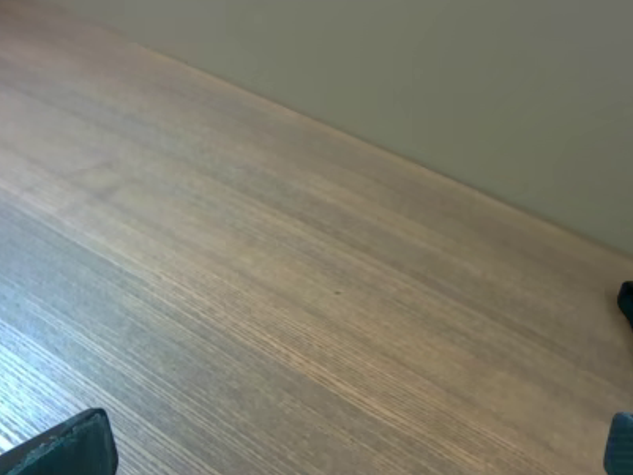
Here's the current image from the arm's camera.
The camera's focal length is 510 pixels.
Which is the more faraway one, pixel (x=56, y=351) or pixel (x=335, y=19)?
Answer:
Pixel (x=335, y=19)
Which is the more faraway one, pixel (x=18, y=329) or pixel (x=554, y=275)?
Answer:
Pixel (x=554, y=275)
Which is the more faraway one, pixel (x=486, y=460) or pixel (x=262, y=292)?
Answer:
Pixel (x=262, y=292)
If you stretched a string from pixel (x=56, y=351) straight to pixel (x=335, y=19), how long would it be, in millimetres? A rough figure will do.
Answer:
Approx. 479 millimetres
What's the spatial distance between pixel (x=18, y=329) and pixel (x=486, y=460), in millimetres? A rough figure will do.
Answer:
Approx. 290 millimetres
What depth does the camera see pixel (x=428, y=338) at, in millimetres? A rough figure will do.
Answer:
Approx. 379 millimetres
